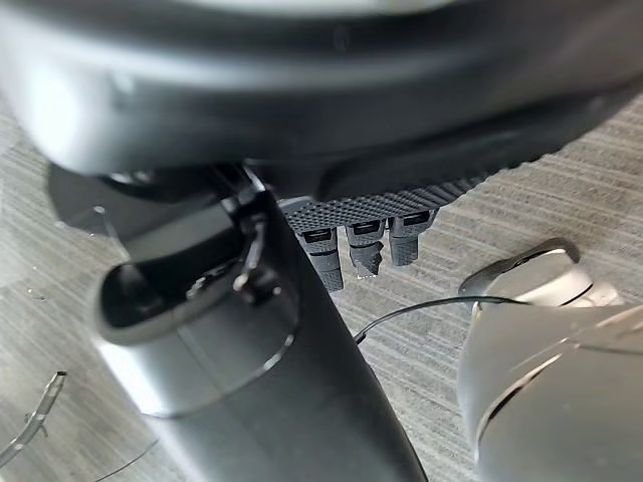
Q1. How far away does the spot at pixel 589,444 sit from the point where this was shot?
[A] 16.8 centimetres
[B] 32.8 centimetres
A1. [A]

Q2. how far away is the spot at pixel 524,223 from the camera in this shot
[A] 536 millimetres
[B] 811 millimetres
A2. [A]

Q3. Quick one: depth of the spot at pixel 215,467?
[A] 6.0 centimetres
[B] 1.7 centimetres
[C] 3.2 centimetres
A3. [A]

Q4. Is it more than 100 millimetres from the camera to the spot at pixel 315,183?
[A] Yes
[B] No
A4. [B]

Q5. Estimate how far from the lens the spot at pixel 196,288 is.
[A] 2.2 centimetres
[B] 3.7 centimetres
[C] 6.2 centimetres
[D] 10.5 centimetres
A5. [C]

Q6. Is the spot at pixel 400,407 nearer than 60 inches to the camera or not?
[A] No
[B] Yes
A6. [B]

